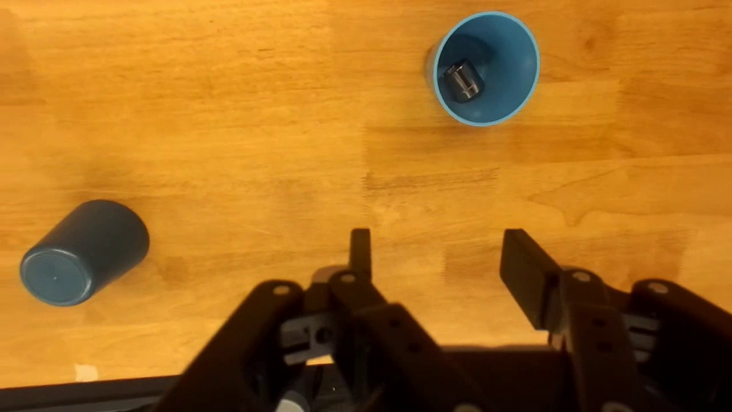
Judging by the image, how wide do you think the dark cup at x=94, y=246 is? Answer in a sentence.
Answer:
From the image, the width of the dark cup at x=94, y=246 is estimated at 2.6 inches.
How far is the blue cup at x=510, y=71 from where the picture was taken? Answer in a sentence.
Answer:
Along the camera's viewing axis, the blue cup at x=510, y=71 is 12.8 inches out.
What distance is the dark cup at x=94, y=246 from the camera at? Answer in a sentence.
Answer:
The distance between the lens and the dark cup at x=94, y=246 is 13.4 inches.
